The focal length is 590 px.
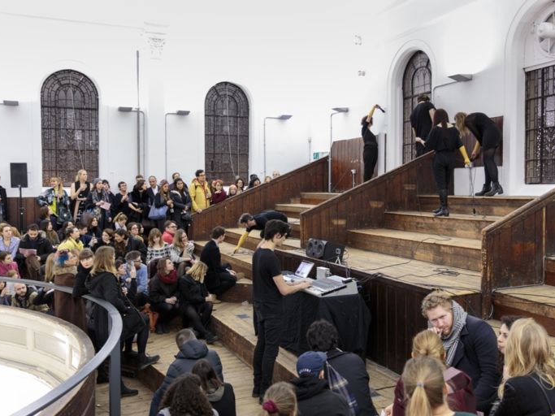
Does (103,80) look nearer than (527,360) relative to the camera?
No

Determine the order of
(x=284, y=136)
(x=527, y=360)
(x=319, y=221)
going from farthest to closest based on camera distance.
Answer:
(x=284, y=136), (x=319, y=221), (x=527, y=360)

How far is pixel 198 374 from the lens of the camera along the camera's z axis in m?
4.21

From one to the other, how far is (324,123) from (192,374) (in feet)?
38.8

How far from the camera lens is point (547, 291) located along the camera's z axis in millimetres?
5325

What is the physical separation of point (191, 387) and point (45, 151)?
12.1 metres

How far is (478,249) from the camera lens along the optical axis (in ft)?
20.7

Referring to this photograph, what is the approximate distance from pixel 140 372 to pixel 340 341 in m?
2.68

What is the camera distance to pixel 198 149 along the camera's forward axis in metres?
15.3

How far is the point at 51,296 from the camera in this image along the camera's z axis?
295 inches

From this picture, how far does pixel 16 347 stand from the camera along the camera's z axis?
26.7 ft

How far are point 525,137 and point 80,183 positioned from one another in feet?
26.4

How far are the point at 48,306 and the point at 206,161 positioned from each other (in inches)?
334

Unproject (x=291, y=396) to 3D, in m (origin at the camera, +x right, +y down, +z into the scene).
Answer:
(0.07, 0.96, 2.99)

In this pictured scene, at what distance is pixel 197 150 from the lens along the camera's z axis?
50.2ft

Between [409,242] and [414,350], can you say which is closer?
[414,350]

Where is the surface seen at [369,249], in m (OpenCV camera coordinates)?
(1.27, 0.58, 8.11)

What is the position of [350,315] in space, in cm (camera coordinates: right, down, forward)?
(71, 105, 570)

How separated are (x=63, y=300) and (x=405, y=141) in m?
7.68

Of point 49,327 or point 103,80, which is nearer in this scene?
point 49,327

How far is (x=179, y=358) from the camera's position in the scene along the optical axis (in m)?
4.85

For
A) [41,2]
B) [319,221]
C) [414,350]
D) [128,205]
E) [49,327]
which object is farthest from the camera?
[41,2]

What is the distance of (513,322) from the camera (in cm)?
324
